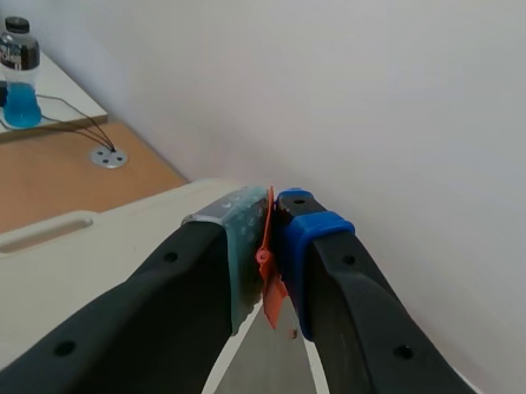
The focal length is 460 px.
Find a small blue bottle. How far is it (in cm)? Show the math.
Pixel: (19, 46)
Edges: (18, 16), (20, 127)
Span in the image = sqrt((20 - 18)**2 + (127 - 16)**2) = 111 px
Physical span ~ 22.7 cm
Distance = focal length * physical span / span in the image = 460 * 22.7 / 111 = 94.1 cm
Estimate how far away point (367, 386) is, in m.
0.062
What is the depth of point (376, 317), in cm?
7.2
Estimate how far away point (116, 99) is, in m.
1.095
